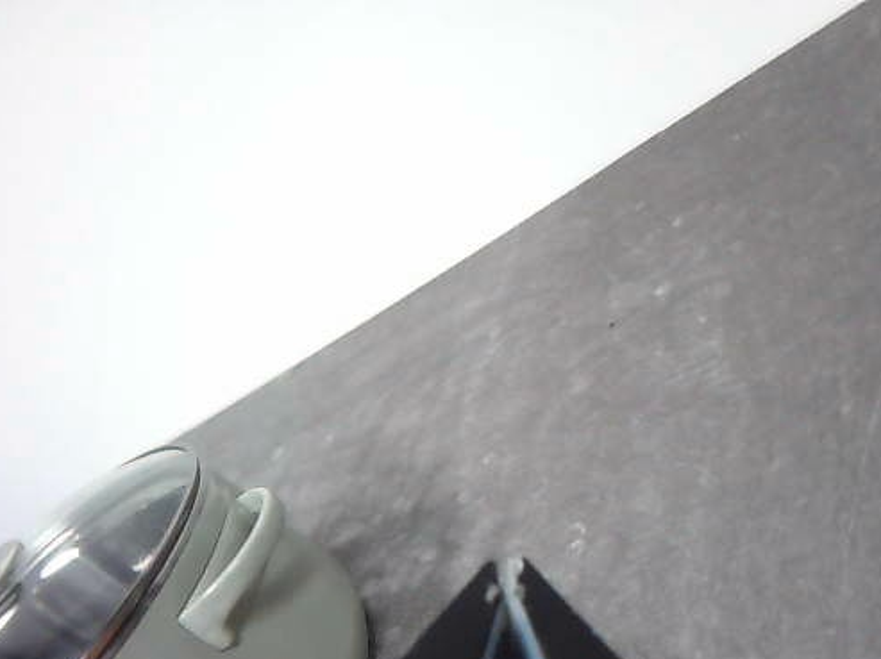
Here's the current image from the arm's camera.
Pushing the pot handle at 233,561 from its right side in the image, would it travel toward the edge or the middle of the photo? the edge
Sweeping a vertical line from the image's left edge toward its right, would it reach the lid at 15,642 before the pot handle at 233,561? yes
